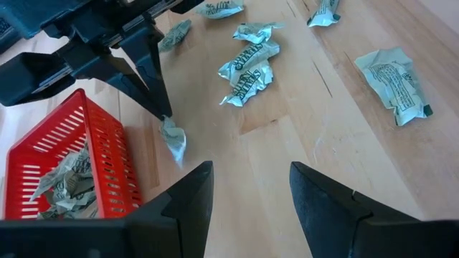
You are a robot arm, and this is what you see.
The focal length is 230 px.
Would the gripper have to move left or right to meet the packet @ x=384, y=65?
Right
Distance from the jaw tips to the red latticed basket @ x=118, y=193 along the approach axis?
0.057 meters
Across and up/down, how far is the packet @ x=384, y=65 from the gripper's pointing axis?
0.094 meters right / 0.044 meters up
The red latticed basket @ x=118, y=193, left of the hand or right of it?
Left
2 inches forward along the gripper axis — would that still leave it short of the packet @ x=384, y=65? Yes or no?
Yes
